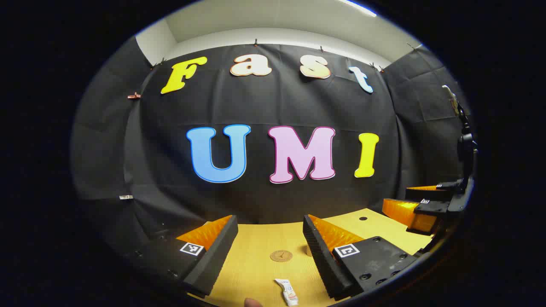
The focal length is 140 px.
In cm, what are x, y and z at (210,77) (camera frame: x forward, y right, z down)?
(64.4, -38.0, -55.6)

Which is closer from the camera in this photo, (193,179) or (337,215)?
(193,179)

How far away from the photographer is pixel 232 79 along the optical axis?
0.66 meters

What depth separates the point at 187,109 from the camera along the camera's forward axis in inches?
25.02

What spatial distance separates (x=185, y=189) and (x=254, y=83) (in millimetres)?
787

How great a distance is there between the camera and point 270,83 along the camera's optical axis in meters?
0.67

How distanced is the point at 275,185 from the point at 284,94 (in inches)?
21.85

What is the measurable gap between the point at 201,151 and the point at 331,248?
713mm

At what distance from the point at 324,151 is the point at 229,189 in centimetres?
55.1

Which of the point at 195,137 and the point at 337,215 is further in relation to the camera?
the point at 337,215

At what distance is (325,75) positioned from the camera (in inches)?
26.09

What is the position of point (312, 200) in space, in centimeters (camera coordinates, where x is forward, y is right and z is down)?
(71.2, 22.1, 27.6)

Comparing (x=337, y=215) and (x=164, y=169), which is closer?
(x=164, y=169)

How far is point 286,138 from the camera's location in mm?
676

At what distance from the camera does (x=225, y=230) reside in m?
0.10

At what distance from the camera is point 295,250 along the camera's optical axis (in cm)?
45.0

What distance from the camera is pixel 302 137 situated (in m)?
0.68
